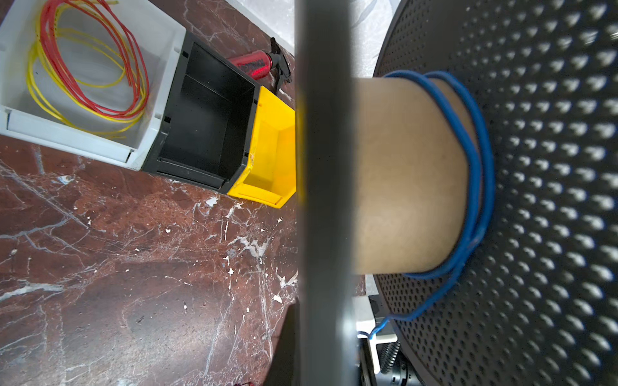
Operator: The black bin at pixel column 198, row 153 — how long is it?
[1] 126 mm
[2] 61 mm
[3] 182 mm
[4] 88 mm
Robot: 3
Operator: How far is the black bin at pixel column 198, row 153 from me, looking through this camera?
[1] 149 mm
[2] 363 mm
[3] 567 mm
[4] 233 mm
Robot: 2
